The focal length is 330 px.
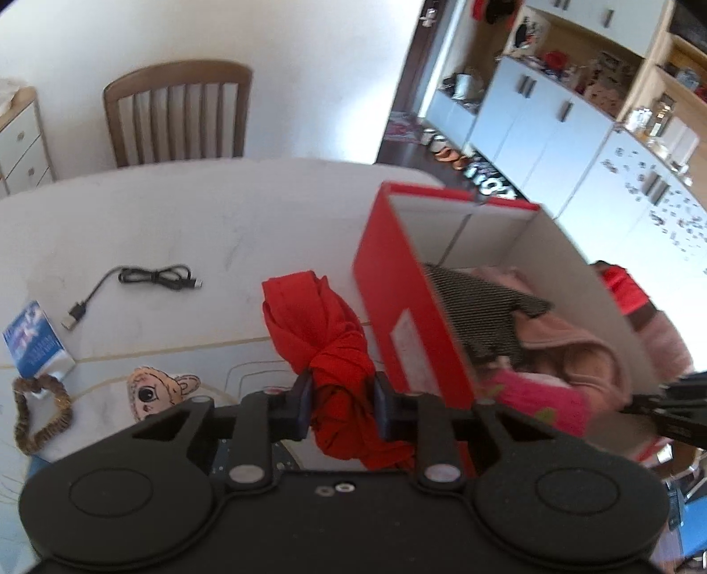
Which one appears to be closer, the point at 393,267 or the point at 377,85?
the point at 393,267

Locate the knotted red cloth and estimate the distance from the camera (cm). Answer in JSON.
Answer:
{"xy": [328, 349], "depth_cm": 14.2}

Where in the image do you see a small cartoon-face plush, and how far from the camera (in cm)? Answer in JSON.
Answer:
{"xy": [159, 392], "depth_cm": 18.4}

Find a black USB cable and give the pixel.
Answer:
[144,282]

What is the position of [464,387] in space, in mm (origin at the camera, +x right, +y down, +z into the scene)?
(58, 52, 162)

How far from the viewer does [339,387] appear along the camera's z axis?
0.425 feet

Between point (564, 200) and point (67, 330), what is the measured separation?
2.142m

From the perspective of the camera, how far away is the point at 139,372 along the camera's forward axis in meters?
0.182

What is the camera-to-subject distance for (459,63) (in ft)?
7.582

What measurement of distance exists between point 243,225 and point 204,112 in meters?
0.756

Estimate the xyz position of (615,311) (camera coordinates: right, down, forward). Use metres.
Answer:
(0.252, 0.021, 0.244)

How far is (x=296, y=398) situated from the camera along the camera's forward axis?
4.08 inches

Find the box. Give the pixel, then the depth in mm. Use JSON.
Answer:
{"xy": [409, 305], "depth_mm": 221}

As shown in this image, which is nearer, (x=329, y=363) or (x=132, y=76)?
(x=329, y=363)

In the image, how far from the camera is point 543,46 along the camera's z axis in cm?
165.3

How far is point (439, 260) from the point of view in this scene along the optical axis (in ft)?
1.158

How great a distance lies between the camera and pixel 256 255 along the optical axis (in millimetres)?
324

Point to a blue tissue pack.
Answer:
[34,343]

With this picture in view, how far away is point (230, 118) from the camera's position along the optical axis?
34.70 inches

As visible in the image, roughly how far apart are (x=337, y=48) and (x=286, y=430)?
1146mm

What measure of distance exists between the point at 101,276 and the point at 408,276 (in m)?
0.292

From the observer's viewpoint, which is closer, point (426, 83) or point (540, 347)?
point (540, 347)
